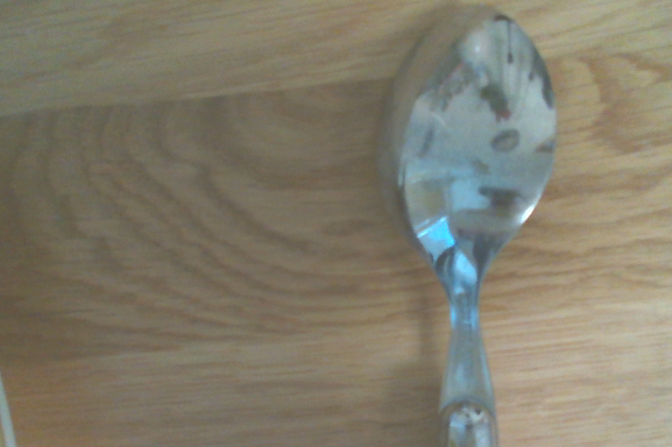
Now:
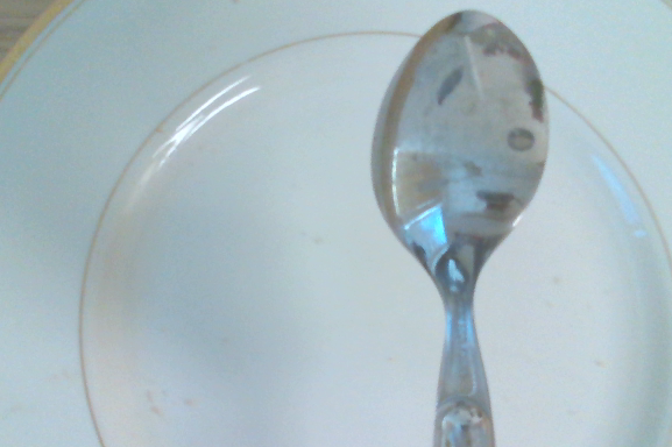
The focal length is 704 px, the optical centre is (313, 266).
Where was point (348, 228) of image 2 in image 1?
out of view
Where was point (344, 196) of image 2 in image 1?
out of view
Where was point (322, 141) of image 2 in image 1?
out of view
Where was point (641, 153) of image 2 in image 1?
out of view
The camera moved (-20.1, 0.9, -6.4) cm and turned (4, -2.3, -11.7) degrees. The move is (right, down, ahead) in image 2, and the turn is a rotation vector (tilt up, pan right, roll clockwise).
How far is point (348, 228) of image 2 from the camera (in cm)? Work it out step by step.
In image 1: out of view, so can't triangulate
Depth by eye ~ 19.6 cm
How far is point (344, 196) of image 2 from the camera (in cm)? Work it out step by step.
In image 1: out of view, so can't triangulate
Depth by eye ~ 19.7 cm
